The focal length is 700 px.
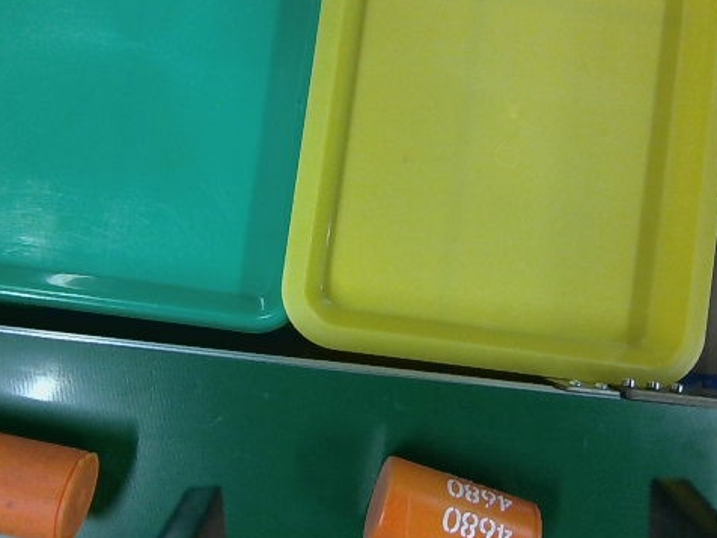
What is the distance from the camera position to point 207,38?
44.2cm

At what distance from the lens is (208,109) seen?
44.1 centimetres

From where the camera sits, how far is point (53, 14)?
17.19 inches

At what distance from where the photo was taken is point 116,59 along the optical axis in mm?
439

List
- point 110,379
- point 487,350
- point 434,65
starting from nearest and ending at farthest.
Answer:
point 110,379 → point 487,350 → point 434,65

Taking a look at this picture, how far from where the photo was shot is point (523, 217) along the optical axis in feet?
1.475

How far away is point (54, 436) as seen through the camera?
37.4cm

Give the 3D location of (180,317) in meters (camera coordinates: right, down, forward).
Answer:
(-0.105, 0.028, 0.417)

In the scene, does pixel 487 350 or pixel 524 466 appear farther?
pixel 487 350

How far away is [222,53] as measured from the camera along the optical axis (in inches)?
17.41

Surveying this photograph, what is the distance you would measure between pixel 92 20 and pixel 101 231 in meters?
0.132

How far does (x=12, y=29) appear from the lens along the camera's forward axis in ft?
1.427

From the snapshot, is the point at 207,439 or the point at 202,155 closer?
the point at 207,439

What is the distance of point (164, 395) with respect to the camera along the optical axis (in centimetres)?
37.5

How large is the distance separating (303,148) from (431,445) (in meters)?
0.185

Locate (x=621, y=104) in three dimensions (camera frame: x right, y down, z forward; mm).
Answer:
(173, -108, 453)

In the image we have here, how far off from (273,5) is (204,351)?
0.736 ft

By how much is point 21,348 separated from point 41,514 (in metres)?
0.084

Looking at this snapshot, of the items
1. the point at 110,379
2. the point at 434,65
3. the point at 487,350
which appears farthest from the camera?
the point at 434,65

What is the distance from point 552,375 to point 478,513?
0.341 feet

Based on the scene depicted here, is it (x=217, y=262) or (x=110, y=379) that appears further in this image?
(x=217, y=262)

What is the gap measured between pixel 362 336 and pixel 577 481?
144 millimetres

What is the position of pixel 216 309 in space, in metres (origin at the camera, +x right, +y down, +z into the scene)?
(-0.085, 0.024, 0.423)
